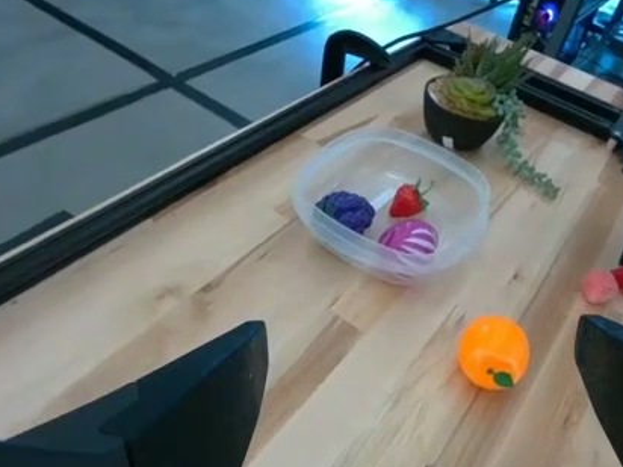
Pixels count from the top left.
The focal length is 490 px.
Query: whats the distance gripper tips -> the red strawberry at (409,203)
Result: Roughly 37.1 cm.
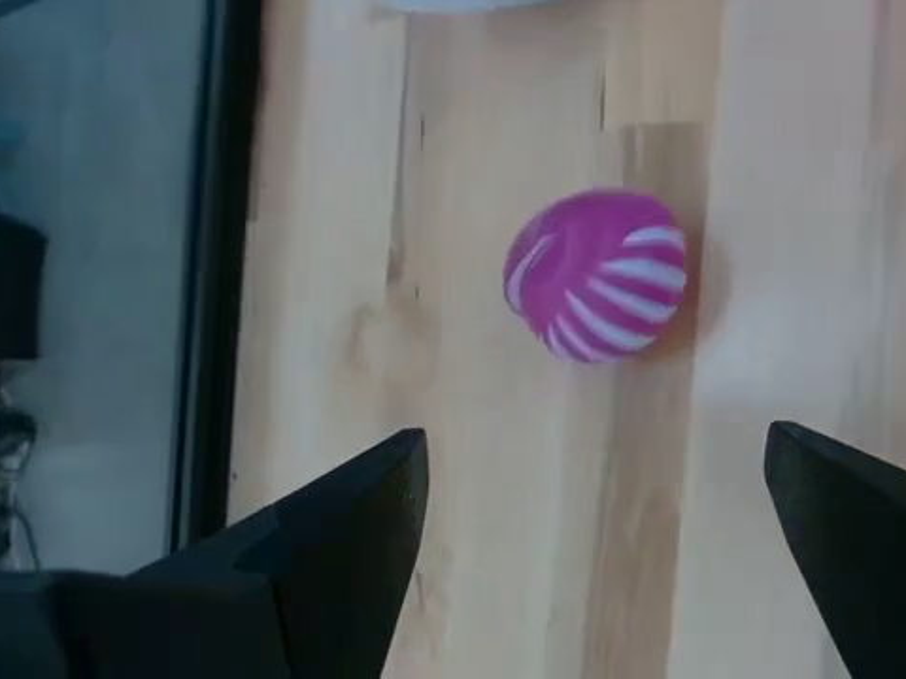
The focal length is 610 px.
Query: whats the distance gripper tips -> the ball at (597,257)
Result: Roughly 6.7 cm.
